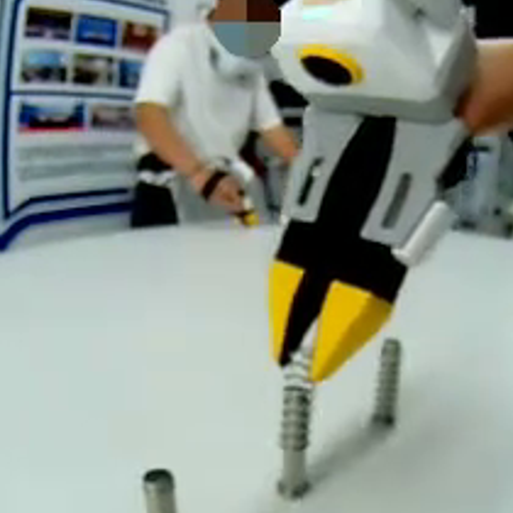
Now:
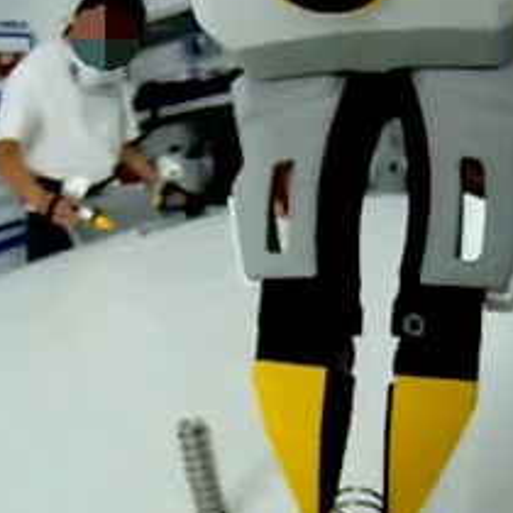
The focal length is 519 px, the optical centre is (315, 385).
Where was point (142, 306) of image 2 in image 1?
[244, 291]
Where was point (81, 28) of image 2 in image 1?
[223, 11]
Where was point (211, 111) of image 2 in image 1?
hidden
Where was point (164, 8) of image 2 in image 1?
hidden
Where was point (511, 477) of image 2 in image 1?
out of view
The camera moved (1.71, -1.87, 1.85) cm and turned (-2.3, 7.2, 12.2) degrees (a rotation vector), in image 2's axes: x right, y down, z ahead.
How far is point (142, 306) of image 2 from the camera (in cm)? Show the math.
In image 1: (244, 291)
Lens distortion: too large to triangulate
Depth ≈ 63.8 cm
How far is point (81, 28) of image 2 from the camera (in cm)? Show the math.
In image 1: (223, 11)
Lens distortion: too large to triangulate
Depth ≈ 105.7 cm
